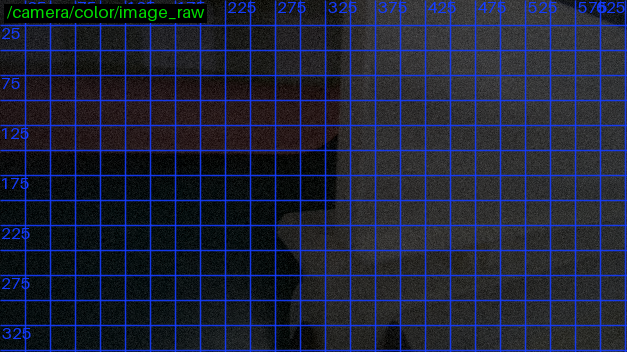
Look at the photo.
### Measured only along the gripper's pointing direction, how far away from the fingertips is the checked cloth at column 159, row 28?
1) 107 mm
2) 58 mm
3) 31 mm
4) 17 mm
2

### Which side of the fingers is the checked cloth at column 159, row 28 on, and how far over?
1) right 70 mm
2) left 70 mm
2

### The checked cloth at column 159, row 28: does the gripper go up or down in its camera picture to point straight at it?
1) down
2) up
2

